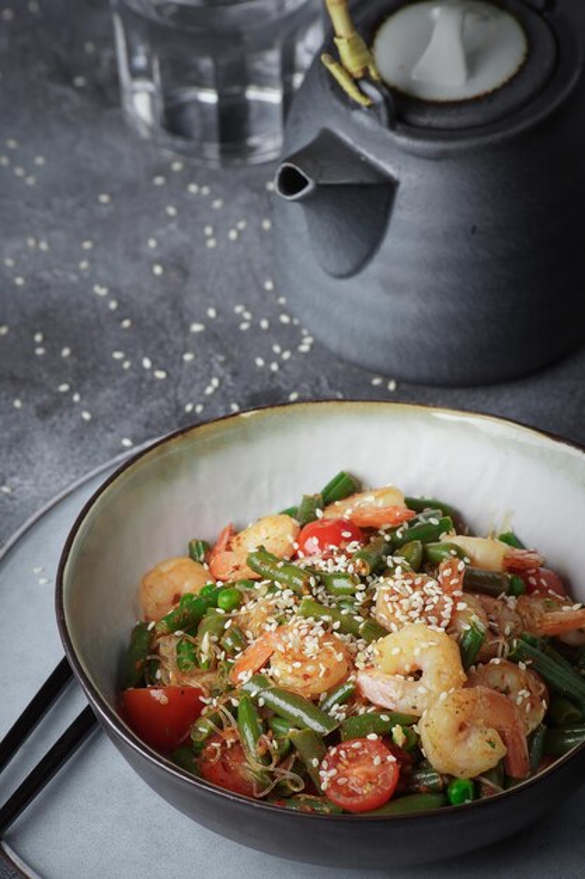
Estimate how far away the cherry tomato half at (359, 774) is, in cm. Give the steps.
Edges: (319, 774), (400, 774)
Actual size ≈ 2.6 cm
Size in pixels = 400 - 319 = 81 px
Focal length ≈ 2400 px
Distance = focal length · actual size / size in pixels = 2400 · 2.6 / 81 = 77.0 cm
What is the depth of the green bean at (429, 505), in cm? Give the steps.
Edges: (405, 502), (457, 512)
Actual size ≈ 1.9 cm
Size in pixels = √((457 - 405)² + (512 - 502)²) = 53 px
Distance = focal length · actual size / size in pixels = 2400 · 1.9 / 53 = 86.0 cm
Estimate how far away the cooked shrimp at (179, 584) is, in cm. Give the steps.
Edges: (141, 618), (208, 570)
Actual size ≈ 2.9 cm
Size in pixels = √((208 - 141)² + (618 - 570)²) = 82 px
Distance = focal length · actual size / size in pixels = 2400 · 2.9 / 82 = 84.9 cm
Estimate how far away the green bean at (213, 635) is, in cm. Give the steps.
Edges: (215, 609), (202, 669)
Actual size ≈ 2.1 cm
Size in pixels = √((215 - 202)² + (669 - 609)²) = 61 px
Distance = focal length · actual size / size in pixels = 2400 · 2.1 / 61 = 82.6 cm
